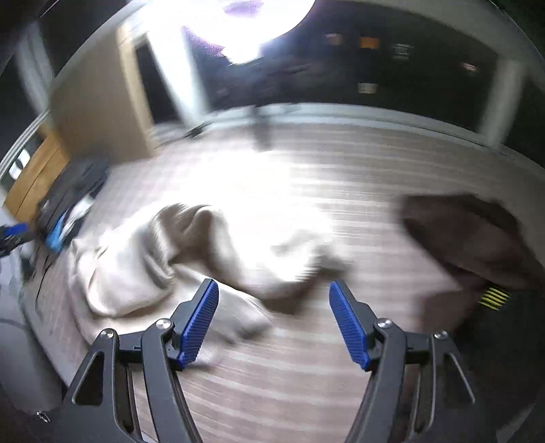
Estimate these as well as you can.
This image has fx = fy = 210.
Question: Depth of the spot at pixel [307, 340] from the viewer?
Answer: Around 206 millimetres

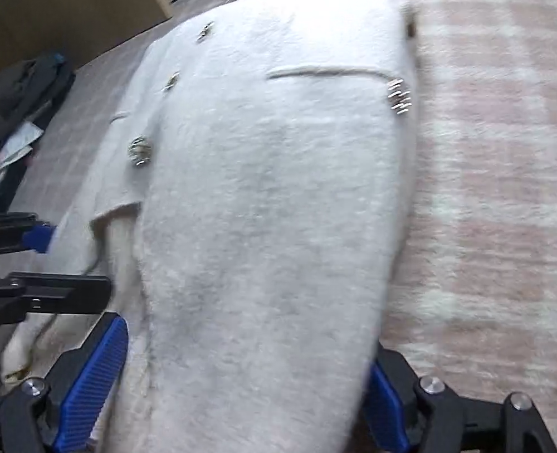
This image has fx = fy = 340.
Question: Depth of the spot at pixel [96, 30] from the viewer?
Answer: Around 403 millimetres

